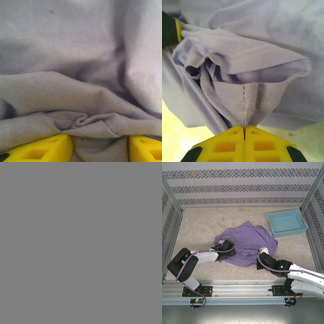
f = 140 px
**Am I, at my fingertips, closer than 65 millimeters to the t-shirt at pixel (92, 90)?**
Yes

